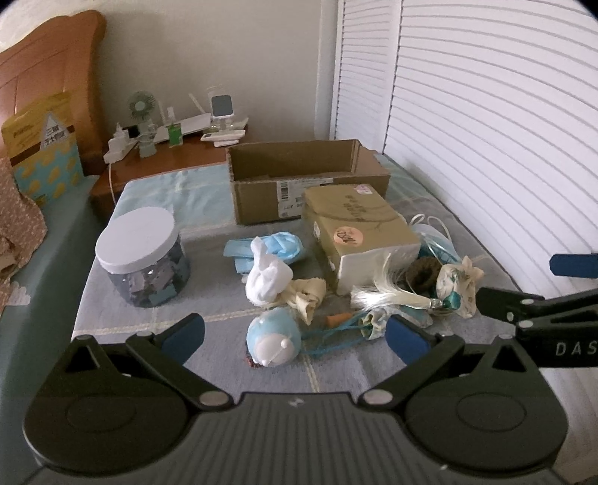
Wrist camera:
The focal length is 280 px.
The depth of the spot at pixel (343, 229) is 28 cm.
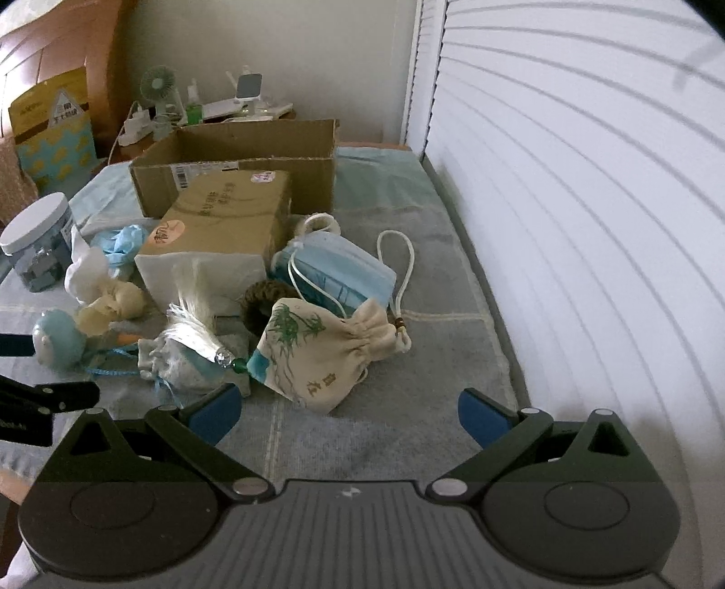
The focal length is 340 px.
The depth of the spot at pixel (527, 145) is 21 cm.
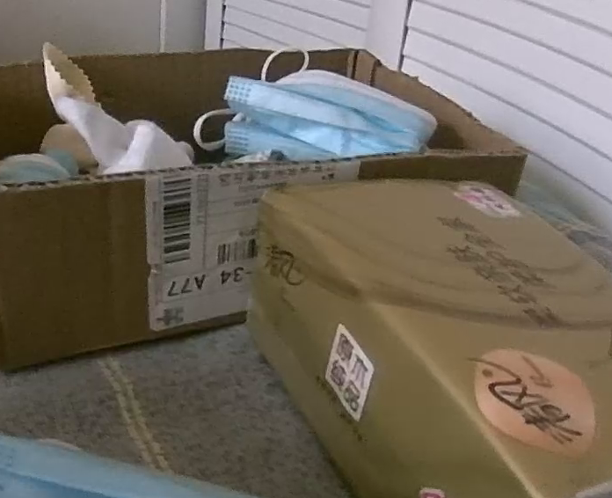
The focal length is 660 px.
The depth of the spot at pixel (471, 276) is 17 cm.
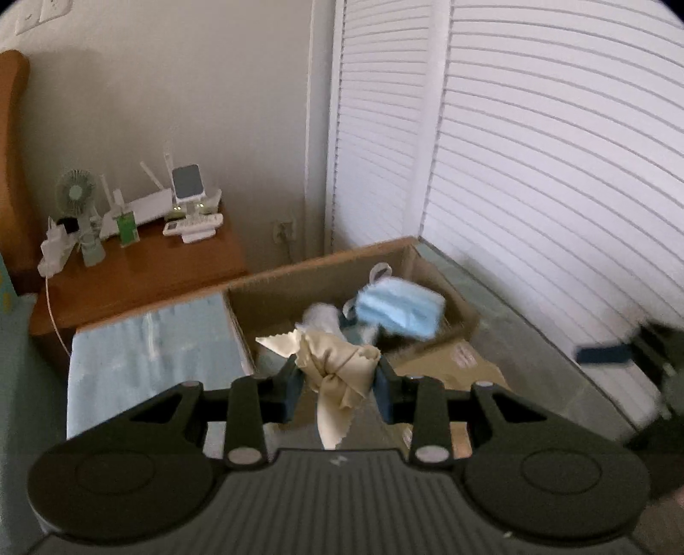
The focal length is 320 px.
The depth of the spot at pixel (510, 120) is 34 cm.
